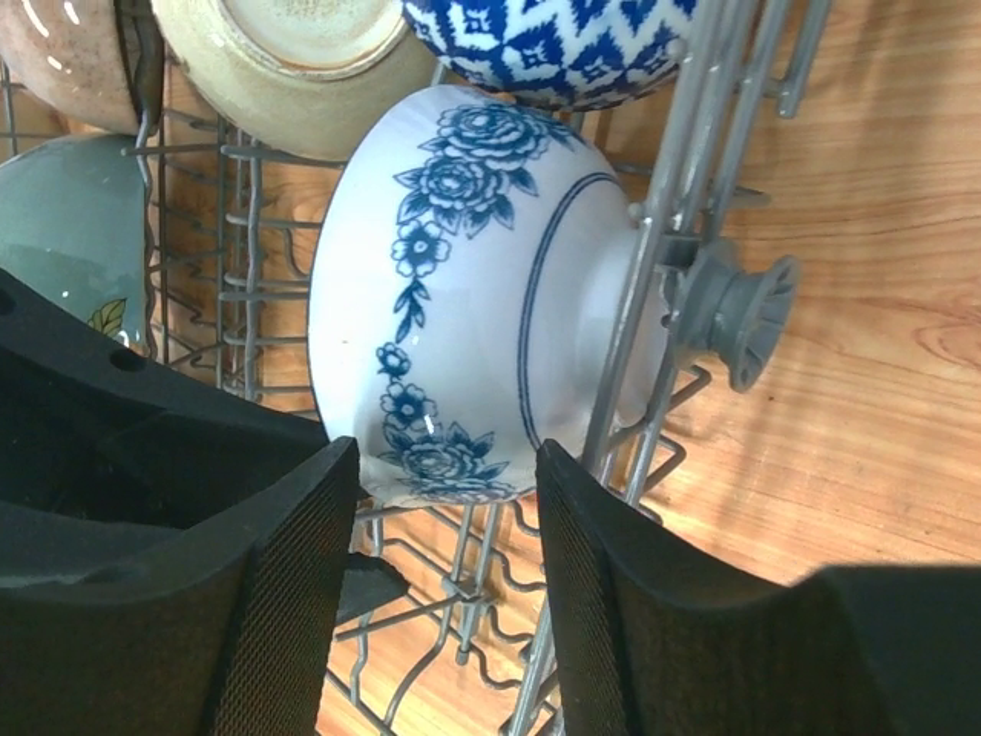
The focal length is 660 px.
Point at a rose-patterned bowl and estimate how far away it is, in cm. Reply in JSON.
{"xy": [475, 249], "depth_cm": 13.5}
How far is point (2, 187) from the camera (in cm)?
30.5
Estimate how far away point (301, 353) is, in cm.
36.5
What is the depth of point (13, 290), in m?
0.17
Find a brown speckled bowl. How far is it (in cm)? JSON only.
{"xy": [78, 46], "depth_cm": 27.1}
